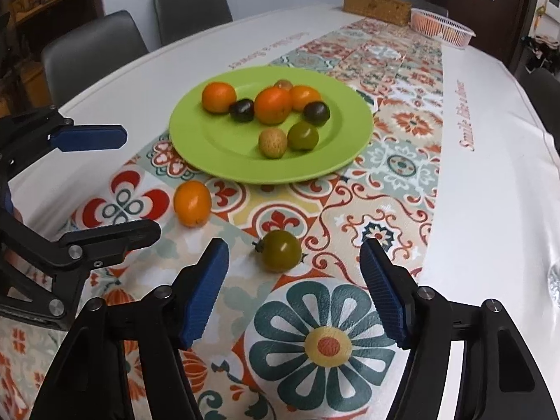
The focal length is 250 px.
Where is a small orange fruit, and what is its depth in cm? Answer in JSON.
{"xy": [273, 104], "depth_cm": 23.9}
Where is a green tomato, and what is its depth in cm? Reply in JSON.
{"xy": [280, 249], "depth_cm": 14.9}
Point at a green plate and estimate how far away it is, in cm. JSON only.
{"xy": [220, 147], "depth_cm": 23.0}
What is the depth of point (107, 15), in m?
0.566
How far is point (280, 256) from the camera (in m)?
0.148
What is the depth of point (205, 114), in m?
0.266
